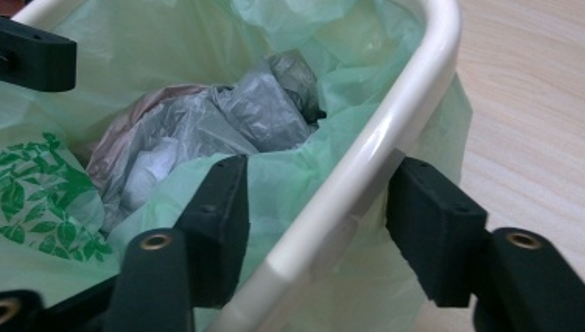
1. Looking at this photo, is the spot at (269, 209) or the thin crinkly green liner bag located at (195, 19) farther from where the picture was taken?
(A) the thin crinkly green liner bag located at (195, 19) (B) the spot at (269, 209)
(A) the thin crinkly green liner bag located at (195, 19)
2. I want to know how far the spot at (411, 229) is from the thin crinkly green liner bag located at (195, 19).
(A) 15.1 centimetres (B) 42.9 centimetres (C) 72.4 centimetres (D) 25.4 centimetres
(A) 15.1 centimetres
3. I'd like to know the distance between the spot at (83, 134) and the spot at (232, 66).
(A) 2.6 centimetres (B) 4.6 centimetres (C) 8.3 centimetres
(C) 8.3 centimetres
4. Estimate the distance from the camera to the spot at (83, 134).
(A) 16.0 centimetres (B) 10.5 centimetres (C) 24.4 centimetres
(A) 16.0 centimetres
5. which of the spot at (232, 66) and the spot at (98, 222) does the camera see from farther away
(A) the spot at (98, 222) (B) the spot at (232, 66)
(B) the spot at (232, 66)
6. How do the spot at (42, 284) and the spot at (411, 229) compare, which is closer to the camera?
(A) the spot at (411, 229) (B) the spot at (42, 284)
(A) the spot at (411, 229)
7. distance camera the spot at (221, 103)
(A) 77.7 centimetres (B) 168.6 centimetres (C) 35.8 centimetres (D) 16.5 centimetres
(D) 16.5 centimetres
